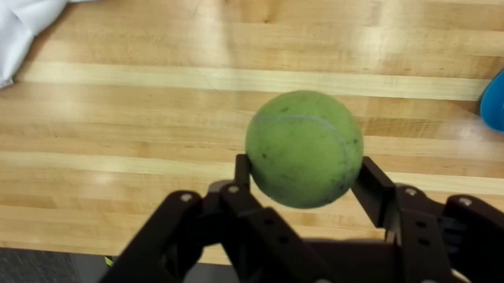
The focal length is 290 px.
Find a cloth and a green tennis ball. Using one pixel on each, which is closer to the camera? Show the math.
Cloth: at (26, 15), depth ≈ 31.6 cm
Green tennis ball: at (303, 140), depth ≈ 14.2 cm
Depths: 14.2 < 31.6
Closer to the camera: green tennis ball
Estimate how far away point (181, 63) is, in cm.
35.3
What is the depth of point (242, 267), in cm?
10.4
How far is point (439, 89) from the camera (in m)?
0.342
